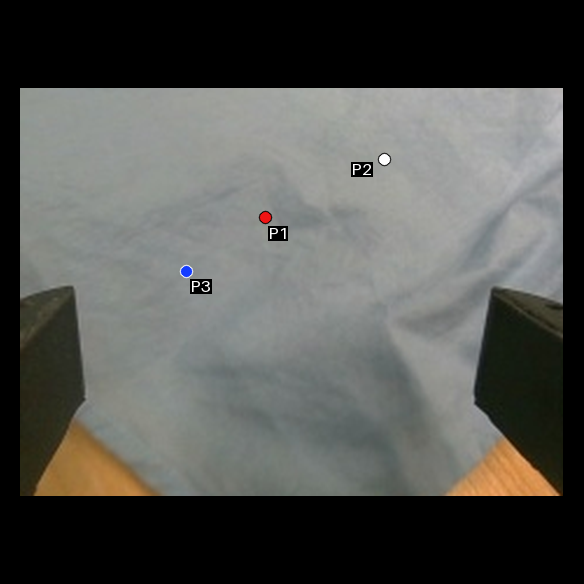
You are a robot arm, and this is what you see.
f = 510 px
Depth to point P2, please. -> Roughly 16.4 cm
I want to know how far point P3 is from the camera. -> Roughly 14.5 cm
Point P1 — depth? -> Roughly 15.3 cm
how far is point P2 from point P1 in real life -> Roughly 4.3 cm
